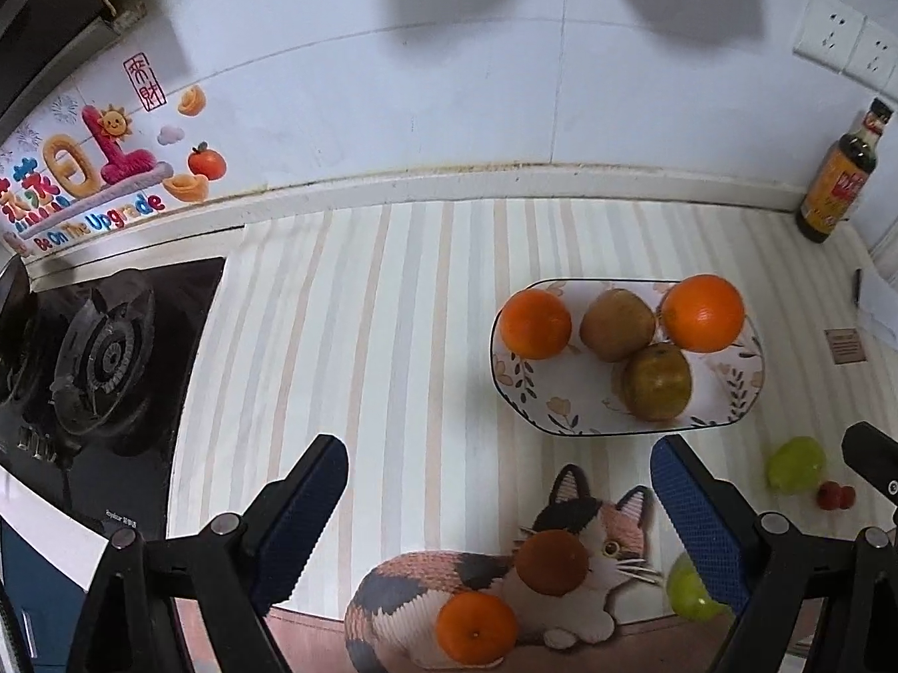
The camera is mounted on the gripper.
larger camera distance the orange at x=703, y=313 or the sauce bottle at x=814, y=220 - the sauce bottle
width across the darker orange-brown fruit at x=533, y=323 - 2.5 in
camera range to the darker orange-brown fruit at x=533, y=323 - 13.3 in
